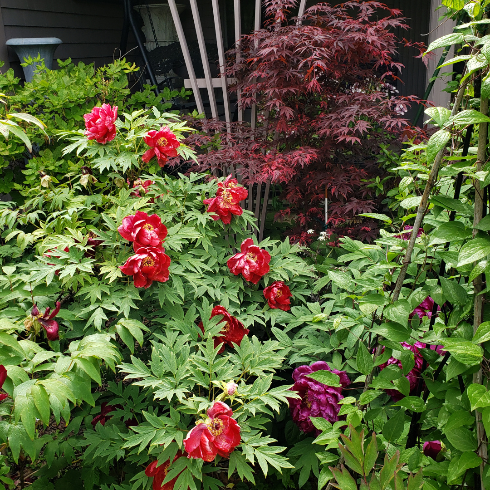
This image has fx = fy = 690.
how far away is the garden stake at (434, 308) from the camera in this shot
Measure in centimeters. Format: JSON
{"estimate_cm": 166}
In this picture, how far from the camera is the red peony flower at (213, 434) in centimeters? Format: JSON
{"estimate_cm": 166}
What's the z-distance of the garden pot at (34, 51) from the camera in centimeters? Format: JSON
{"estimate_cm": 448}
Is it the case that point (30, 25) is closer to the camera than point (92, 140)? Format: JSON
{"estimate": false}
what is distance between the red peony flower at (213, 434) and the garden pot at (34, 51)
Measure in centimeters. Format: JSON
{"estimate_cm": 354}
What's the depth of point (320, 222) in this frame in centimeters? Format: JSON
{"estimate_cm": 342}
I want to know how far point (92, 140) is from the garden stake at (434, 308). Measure in centimeters. Format: JSON
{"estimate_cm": 126}
